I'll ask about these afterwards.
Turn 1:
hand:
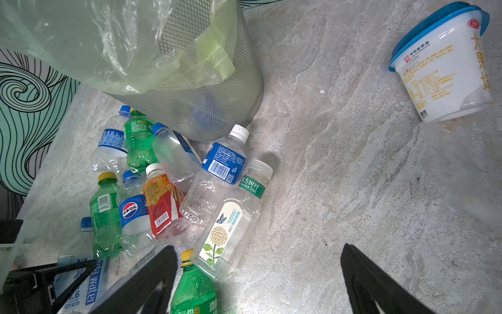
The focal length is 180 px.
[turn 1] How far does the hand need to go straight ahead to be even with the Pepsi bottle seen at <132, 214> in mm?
166
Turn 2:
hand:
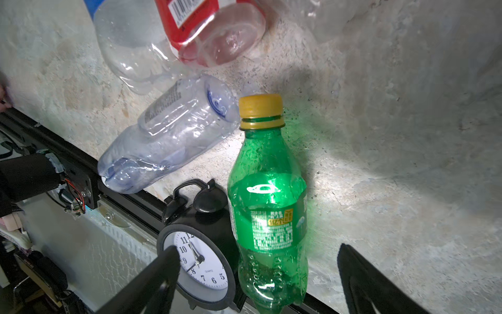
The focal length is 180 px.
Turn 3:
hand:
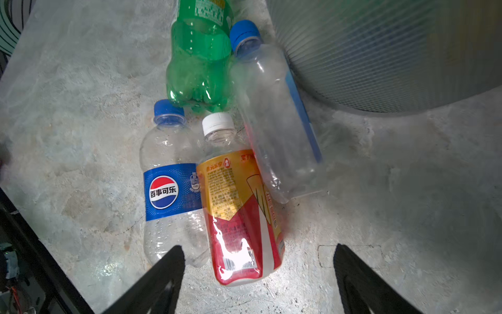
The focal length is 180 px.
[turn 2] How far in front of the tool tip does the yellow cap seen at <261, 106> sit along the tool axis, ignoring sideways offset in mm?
50
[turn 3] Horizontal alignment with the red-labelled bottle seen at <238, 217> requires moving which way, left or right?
left
